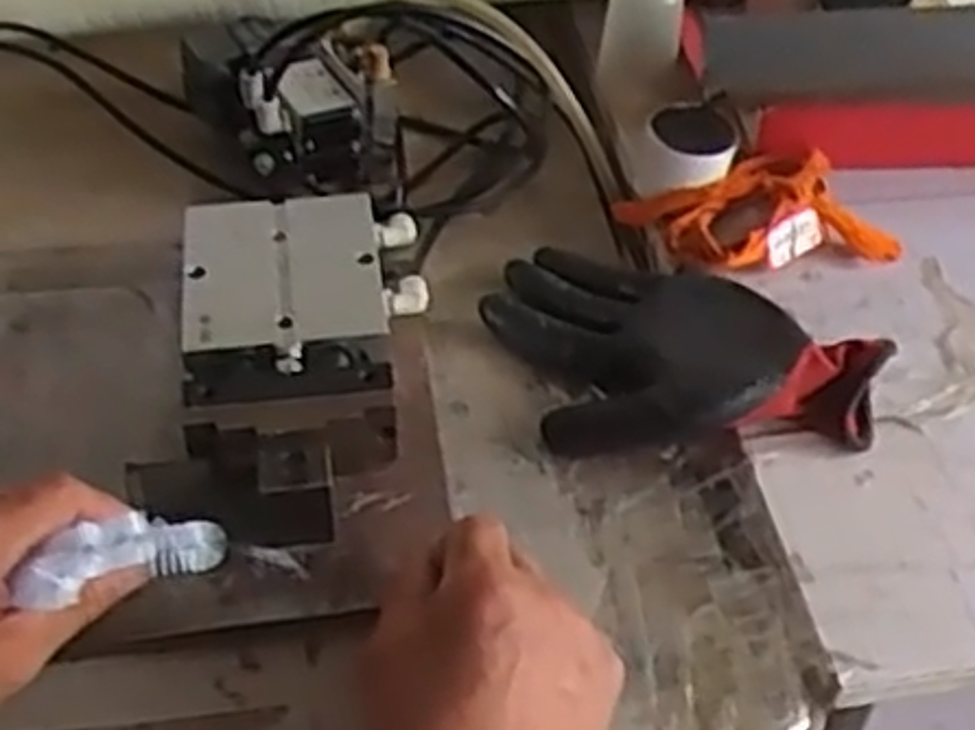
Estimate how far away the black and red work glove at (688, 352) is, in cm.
65.6
